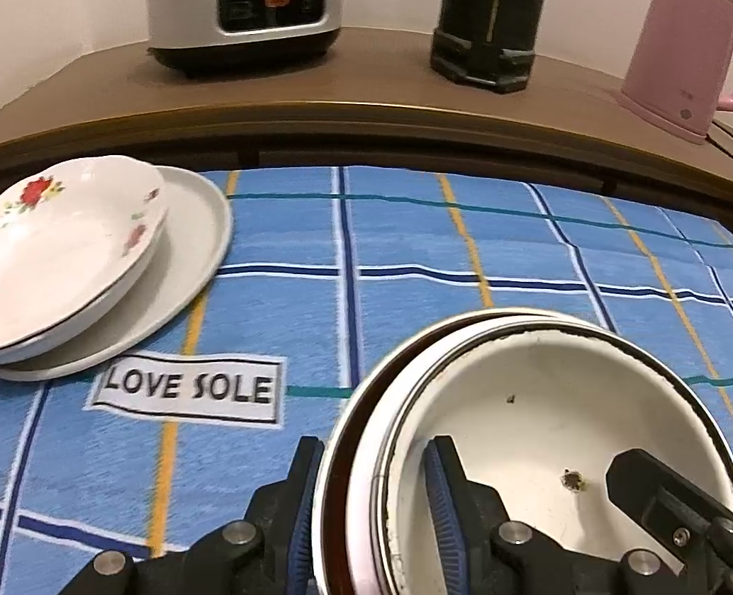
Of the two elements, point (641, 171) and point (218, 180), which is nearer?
point (218, 180)

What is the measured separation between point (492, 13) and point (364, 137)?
18.0 centimetres

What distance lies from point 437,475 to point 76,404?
17.3 centimetres

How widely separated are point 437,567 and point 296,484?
5.0 centimetres

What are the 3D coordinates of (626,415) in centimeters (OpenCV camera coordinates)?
(8.4, 3.6, 11.9)

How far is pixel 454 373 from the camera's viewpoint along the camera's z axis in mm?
105

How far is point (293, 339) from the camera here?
211 millimetres

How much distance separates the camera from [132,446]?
0.161 m

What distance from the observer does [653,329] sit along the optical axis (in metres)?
0.241

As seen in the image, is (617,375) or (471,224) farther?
(471,224)

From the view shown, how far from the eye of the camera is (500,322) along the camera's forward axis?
12.0 cm

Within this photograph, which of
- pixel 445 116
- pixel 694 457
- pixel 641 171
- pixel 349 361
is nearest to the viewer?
pixel 694 457

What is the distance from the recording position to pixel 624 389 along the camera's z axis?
0.117 m

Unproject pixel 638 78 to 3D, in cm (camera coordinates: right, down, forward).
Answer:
(35.7, -30.2, 44.7)

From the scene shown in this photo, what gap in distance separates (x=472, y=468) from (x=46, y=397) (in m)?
0.200

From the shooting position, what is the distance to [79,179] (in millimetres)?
257

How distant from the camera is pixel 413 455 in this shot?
10.1cm

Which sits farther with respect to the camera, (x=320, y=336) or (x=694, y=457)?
(x=320, y=336)

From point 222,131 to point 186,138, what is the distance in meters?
0.035

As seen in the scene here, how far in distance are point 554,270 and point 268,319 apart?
0.601 ft

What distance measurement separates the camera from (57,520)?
0.130 meters

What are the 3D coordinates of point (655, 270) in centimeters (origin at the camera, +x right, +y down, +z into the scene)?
(22.4, -2.6, 28.6)

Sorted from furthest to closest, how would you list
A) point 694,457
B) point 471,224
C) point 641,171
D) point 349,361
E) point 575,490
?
point 641,171
point 471,224
point 349,361
point 575,490
point 694,457
